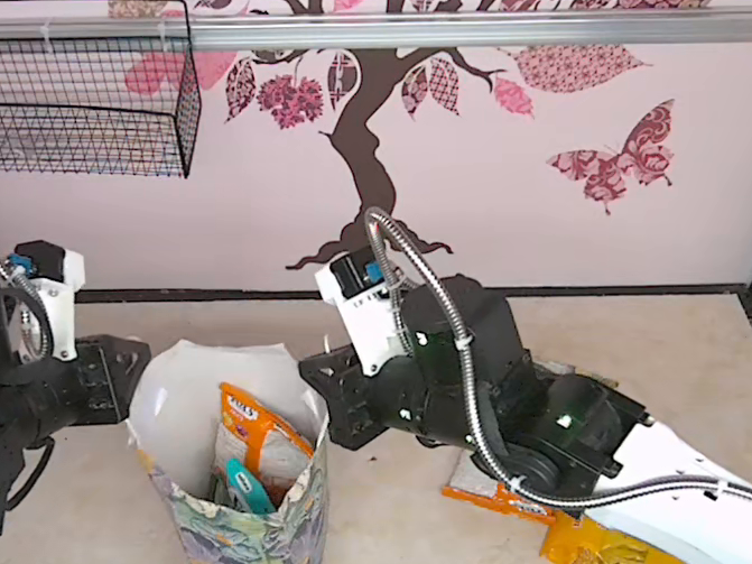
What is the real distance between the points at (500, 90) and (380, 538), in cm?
58.5
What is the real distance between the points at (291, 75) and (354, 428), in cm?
57.6
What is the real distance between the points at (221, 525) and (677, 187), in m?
0.851
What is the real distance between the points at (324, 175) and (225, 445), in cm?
42.9
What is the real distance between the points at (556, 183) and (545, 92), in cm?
14.8
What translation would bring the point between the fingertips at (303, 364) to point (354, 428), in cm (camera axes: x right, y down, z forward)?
4.4, 4.9, -8.5
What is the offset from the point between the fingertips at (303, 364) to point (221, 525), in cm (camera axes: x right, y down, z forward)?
-7.2, 14.1, 0.4
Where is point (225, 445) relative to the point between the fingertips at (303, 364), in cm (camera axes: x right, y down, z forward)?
-9.5, 8.8, 18.5
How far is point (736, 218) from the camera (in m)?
1.216
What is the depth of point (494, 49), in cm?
99.5
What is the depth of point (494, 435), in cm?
53.6
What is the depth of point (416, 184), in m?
1.151
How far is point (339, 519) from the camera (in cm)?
100.1
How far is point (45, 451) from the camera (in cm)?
62.4
